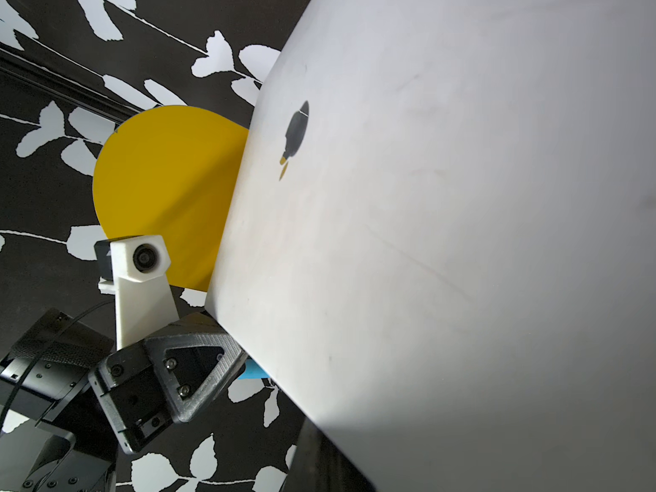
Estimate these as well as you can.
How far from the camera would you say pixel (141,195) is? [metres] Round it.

0.31 metres

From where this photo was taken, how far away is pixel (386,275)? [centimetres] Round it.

7 centimetres

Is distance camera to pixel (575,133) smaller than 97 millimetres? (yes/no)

Yes

